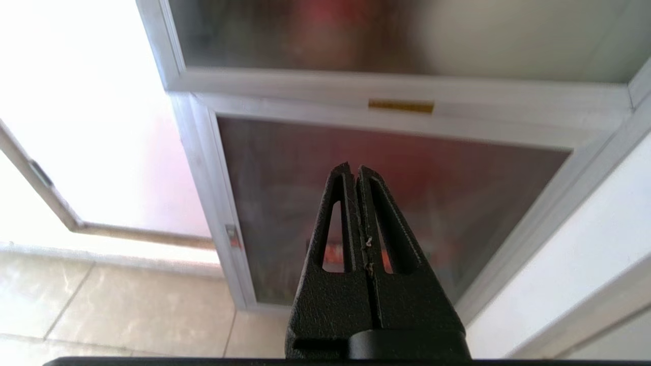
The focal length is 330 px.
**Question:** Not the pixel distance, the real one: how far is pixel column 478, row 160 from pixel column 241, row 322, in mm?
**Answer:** 964 millimetres.

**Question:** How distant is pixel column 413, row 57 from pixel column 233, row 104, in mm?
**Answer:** 258 millimetres.

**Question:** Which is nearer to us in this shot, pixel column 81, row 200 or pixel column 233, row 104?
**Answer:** Pixel column 233, row 104.

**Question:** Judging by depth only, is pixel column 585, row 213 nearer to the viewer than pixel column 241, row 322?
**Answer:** Yes.

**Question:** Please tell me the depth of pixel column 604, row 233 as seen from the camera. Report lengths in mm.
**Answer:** 522 millimetres.

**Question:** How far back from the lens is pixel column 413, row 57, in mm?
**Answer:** 406 millimetres.

